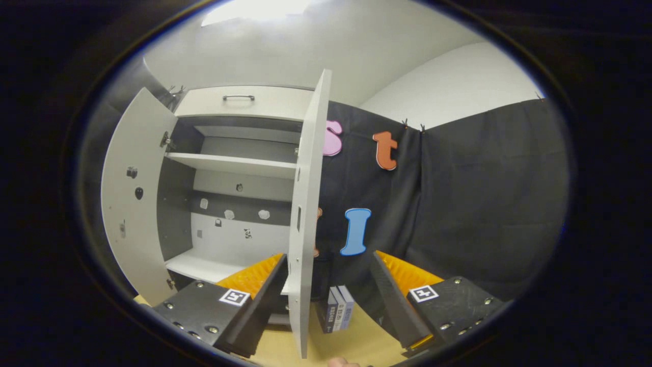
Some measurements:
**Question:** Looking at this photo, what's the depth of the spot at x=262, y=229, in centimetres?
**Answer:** About 64.7 centimetres

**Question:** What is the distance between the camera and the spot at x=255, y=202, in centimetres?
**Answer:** About 64.4 centimetres

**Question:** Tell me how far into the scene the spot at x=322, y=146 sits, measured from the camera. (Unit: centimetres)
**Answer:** About 21.1 centimetres

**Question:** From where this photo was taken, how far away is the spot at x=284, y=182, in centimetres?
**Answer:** About 67.9 centimetres

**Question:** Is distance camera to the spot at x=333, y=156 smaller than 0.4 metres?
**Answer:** No

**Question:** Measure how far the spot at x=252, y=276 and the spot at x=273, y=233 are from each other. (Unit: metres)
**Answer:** About 0.612 metres

